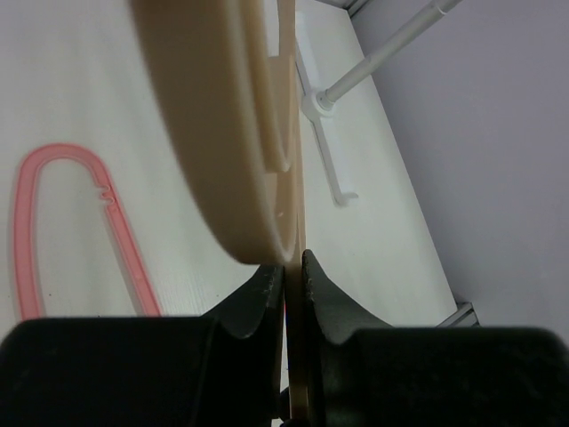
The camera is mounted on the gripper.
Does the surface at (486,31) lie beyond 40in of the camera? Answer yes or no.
No
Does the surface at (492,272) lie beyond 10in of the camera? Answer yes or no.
Yes
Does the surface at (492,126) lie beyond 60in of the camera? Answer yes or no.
No
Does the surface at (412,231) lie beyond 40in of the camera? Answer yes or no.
No
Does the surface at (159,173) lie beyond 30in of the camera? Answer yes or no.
No
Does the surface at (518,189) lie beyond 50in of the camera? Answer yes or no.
No
